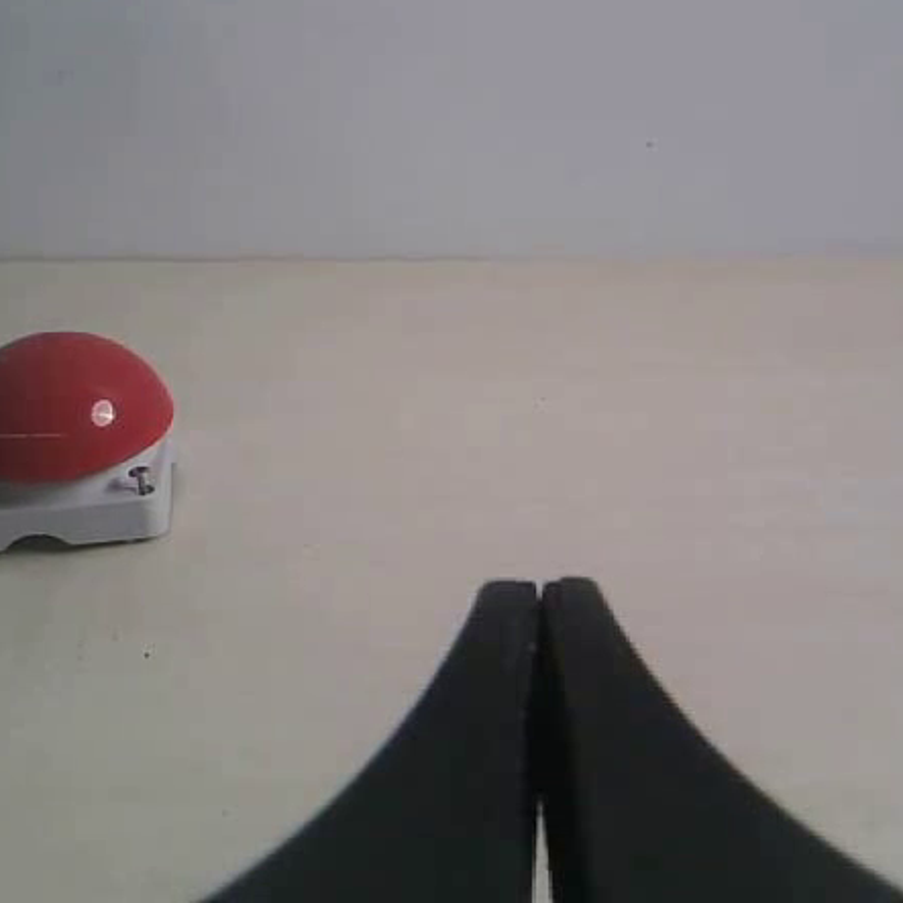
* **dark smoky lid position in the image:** Not in frame.
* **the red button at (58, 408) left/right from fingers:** 181 mm to the left.
